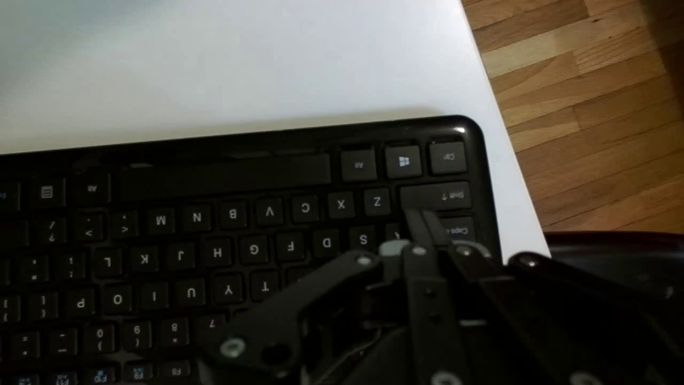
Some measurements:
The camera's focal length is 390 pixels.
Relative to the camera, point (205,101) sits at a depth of 22.8 cm.
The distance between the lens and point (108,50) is 22.9 cm.
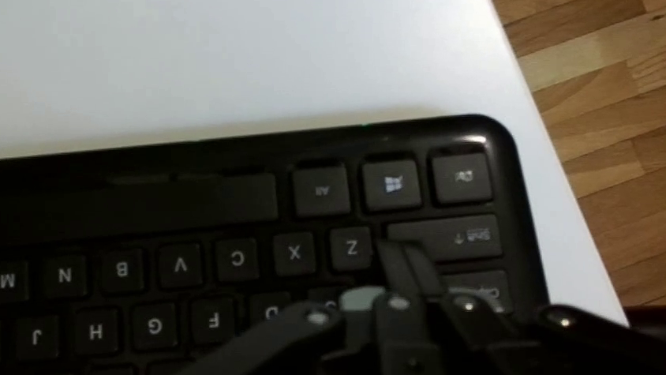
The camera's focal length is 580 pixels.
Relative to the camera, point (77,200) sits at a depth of 19.1 cm.
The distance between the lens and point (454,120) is 21.1 cm.
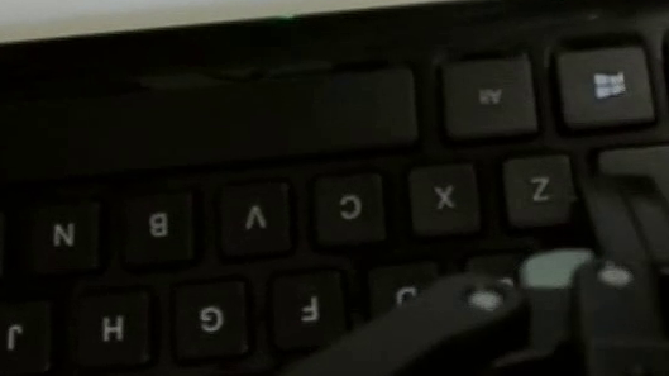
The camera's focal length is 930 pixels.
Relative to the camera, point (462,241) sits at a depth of 18.4 cm.
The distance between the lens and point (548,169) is 18.3 cm.
